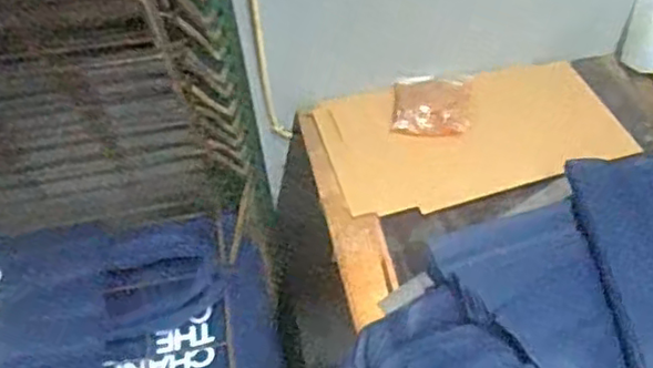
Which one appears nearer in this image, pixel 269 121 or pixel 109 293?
pixel 109 293

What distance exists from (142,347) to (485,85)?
0.58 metres

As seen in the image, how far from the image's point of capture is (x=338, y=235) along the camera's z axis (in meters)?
0.88

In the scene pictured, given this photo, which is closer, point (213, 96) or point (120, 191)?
point (213, 96)

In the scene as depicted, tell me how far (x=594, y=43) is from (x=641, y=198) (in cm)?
42.1

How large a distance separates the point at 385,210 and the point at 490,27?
46.4cm

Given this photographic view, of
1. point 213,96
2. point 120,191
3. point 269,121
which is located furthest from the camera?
point 269,121

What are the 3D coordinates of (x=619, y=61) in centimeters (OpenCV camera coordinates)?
(44.9, -18.8, 106.4)

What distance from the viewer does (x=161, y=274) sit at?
2.866 ft

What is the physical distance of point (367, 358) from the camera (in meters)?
0.68

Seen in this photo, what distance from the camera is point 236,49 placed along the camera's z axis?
0.85m

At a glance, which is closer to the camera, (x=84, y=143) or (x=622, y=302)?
(x=622, y=302)

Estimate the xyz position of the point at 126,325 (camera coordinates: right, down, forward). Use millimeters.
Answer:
(-228, 163, 834)

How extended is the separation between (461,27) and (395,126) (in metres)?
0.32

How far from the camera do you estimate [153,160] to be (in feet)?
2.86

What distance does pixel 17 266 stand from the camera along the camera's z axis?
0.89 metres

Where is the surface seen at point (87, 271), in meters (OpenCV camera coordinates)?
(-0.287, 0.106, 0.886)

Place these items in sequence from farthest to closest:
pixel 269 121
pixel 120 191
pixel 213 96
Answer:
pixel 269 121 > pixel 120 191 > pixel 213 96

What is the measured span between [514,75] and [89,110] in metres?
0.58

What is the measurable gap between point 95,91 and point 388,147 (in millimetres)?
375

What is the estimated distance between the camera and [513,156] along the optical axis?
3.002 ft

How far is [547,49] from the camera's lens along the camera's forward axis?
1180mm

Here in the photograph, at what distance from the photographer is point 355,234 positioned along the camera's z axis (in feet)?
2.89
